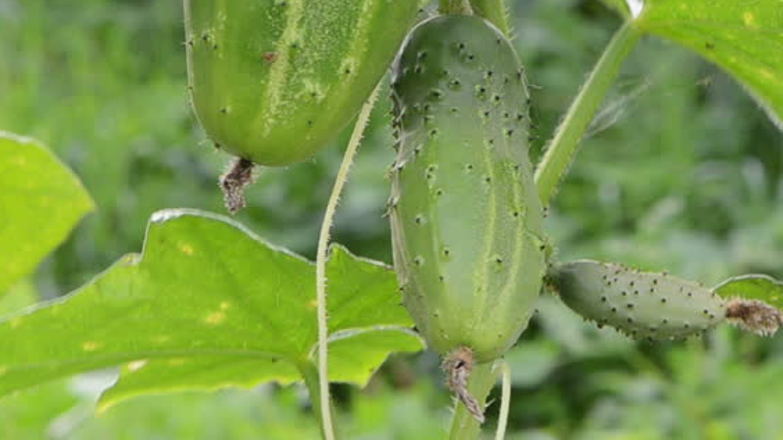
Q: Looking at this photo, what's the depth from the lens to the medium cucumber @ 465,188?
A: 53.6 cm
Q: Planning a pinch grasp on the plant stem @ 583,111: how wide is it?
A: 0.7 cm
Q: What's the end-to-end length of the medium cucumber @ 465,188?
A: 8.3 cm
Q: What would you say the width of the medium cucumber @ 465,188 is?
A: 3.3 cm
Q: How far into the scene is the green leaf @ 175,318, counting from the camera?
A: 63.5 cm
